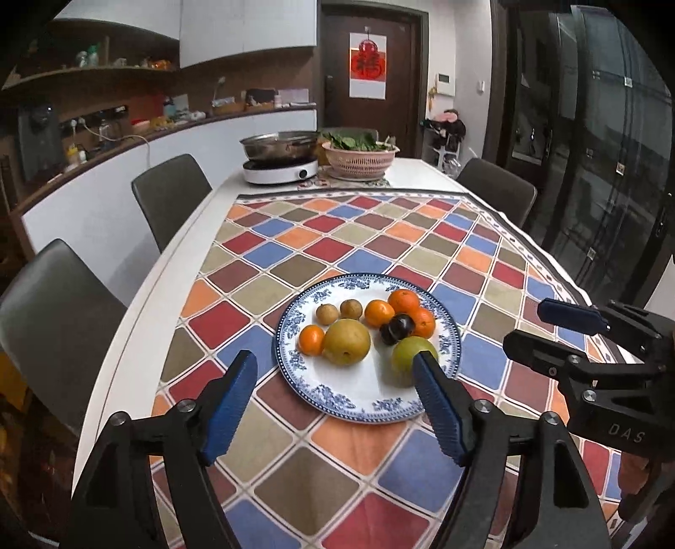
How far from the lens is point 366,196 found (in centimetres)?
67.3

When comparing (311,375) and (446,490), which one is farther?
(311,375)

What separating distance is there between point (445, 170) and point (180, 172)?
1987 millimetres

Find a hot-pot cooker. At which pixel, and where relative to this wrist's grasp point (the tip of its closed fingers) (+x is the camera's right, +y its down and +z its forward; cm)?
(281, 159), offset (-16.0, -41.9, 57.3)

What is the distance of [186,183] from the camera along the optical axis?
2.548 ft

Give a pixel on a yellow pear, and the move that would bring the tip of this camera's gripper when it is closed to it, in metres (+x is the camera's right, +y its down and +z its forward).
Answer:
(347, 336), offset (0.013, 0.014, 0.123)

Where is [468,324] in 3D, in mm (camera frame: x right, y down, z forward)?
(184, 51, 320)

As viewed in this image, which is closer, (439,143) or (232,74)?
(232,74)

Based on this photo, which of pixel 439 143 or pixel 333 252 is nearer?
pixel 333 252

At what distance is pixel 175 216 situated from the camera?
71.3cm

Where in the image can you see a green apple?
[411,354]

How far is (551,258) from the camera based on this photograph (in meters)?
0.46

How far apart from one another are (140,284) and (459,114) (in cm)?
261.8

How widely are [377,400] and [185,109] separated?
2.45m

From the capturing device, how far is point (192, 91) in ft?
4.77

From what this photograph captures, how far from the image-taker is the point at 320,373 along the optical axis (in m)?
0.26

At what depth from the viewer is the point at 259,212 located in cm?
59.3

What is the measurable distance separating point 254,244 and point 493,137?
1940 millimetres

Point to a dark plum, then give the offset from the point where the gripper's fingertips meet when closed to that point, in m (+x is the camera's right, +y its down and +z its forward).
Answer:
(397, 327), offset (0.066, 0.008, 0.134)

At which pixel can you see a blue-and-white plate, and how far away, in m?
(359, 401), 0.234 m

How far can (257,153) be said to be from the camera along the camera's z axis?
0.70m

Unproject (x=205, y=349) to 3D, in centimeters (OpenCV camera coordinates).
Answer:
(-16.0, 7.7, 28.8)
